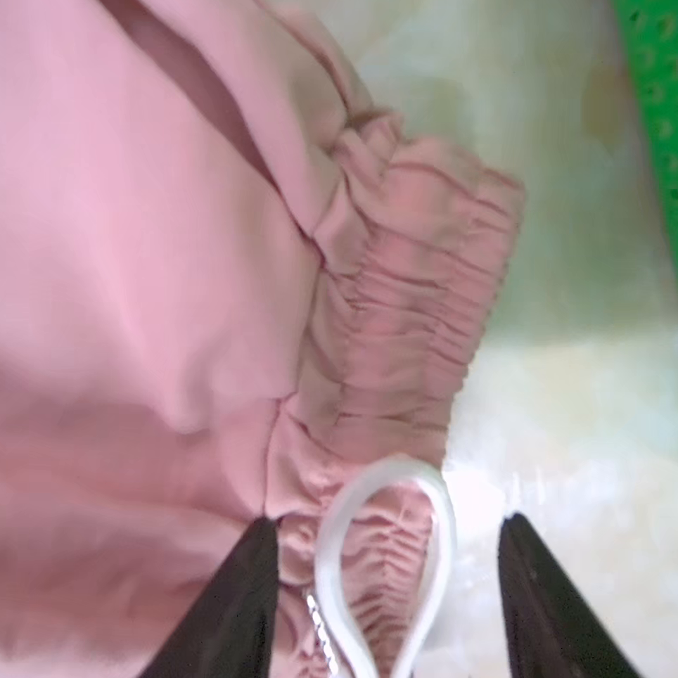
> pointing at the waistband at pixel [408, 304]: required horizontal and vertical move
Answer in a sentence.
To line the gripper up with the waistband at pixel [408, 304], it should move 0.7 cm to the right and 3.3 cm up.
> the depth at the waistband at pixel [408, 304]? Tell me briefly.
The waistband at pixel [408, 304] sits 10.9 cm from the camera.
